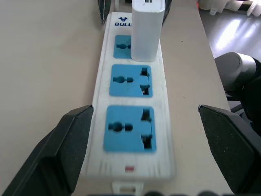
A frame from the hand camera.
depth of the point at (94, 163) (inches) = 3.7
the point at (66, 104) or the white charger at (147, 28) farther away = point at (66, 104)
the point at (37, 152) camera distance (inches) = 2.4
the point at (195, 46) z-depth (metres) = 0.210
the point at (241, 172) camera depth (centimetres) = 6.4
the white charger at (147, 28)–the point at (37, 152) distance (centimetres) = 9.9
